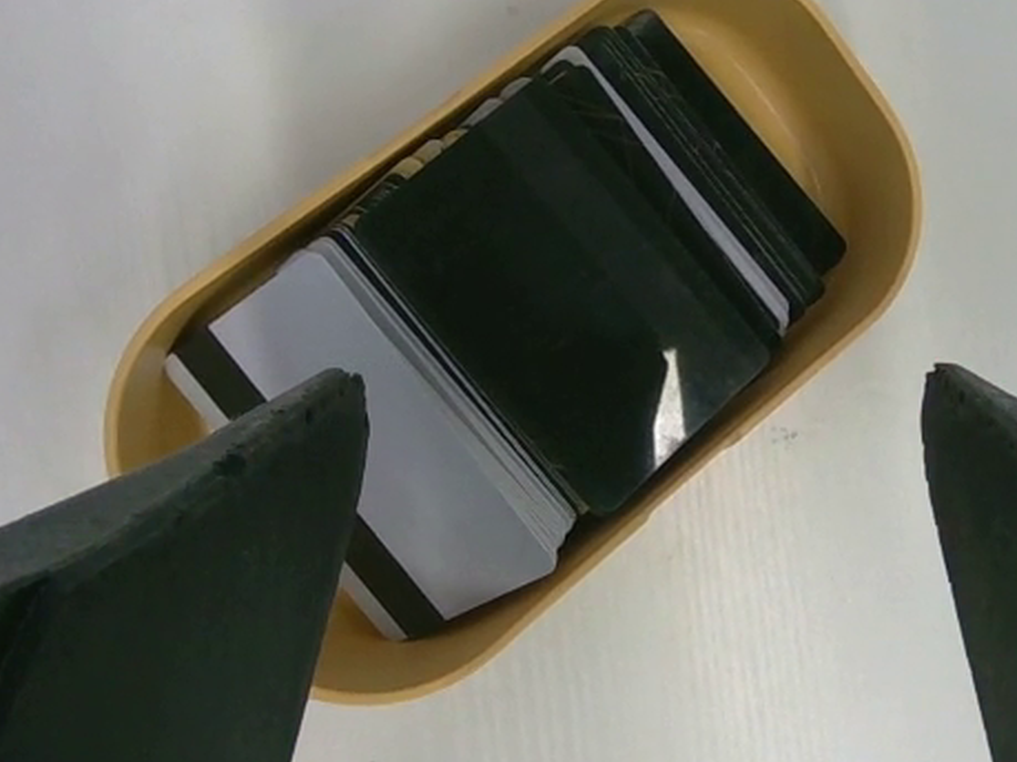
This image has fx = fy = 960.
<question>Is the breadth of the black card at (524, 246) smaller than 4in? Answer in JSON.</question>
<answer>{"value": true}</answer>
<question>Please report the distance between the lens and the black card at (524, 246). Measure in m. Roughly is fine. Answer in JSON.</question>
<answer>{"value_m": 0.21}</answer>
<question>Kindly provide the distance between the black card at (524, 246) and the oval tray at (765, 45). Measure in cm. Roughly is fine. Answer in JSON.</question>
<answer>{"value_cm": 9}</answer>
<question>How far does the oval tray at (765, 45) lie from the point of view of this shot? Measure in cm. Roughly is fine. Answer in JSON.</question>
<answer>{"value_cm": 25}</answer>
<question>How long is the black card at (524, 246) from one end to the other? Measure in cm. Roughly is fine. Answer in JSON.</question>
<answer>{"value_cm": 8}</answer>
